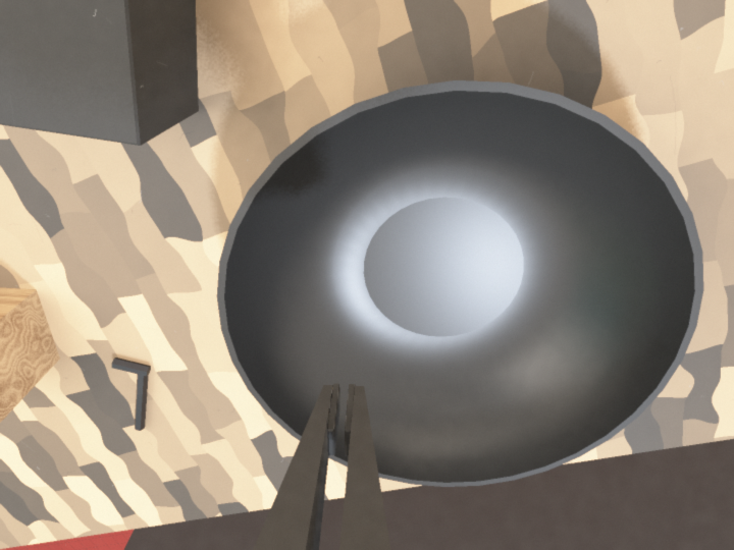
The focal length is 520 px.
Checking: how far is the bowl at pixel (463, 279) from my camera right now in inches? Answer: 9.7
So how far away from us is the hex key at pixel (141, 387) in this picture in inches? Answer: 11.5
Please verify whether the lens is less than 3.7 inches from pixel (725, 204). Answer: No
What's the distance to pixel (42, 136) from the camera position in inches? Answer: 9.1
